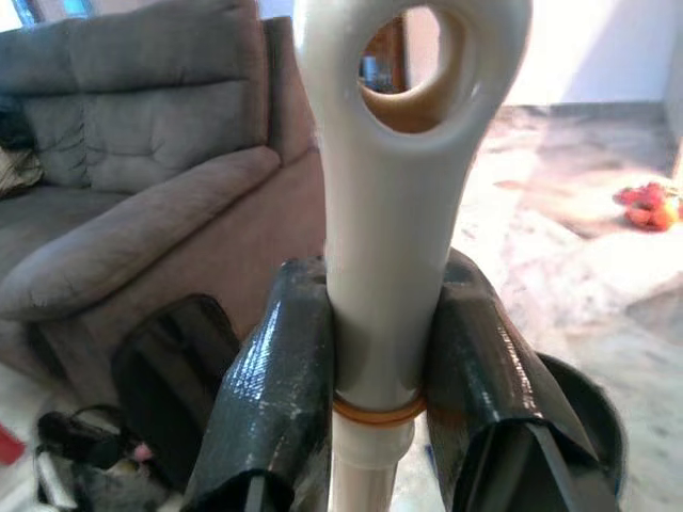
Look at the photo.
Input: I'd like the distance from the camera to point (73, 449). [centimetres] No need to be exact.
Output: 85
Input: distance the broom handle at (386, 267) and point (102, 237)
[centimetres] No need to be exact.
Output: 88
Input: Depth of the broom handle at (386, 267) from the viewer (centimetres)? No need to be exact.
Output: 7
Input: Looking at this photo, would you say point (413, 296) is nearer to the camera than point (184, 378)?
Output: Yep.
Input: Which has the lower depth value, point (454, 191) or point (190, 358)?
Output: point (454, 191)
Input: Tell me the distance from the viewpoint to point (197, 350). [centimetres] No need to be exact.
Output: 87
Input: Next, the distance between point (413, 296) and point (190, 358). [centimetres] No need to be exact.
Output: 87
